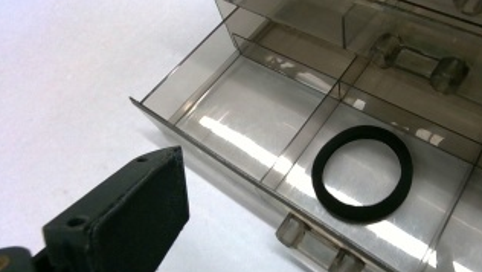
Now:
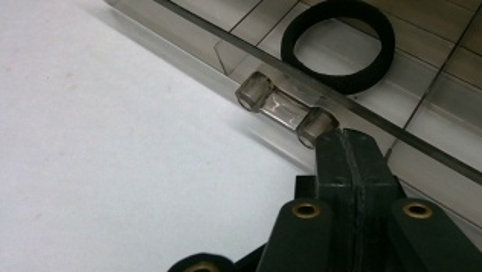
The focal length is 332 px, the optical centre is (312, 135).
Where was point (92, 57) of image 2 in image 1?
hidden
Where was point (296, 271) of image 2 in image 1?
on the gripper
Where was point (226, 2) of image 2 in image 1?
[277, 101]
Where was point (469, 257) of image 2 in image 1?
on the gripper
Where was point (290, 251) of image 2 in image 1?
on the gripper
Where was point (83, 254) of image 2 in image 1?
out of view
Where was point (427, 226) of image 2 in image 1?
on the gripper
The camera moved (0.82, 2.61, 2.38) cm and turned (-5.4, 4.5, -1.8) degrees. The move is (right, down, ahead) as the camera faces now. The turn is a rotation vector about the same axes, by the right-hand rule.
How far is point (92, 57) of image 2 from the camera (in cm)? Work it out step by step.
In image 1: hidden, so can't triangulate
Estimated depth ≈ 14.6 cm
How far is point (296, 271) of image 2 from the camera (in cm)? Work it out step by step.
In image 1: it moves with the camera, so can't triangulate
Estimated depth ≈ 5.3 cm
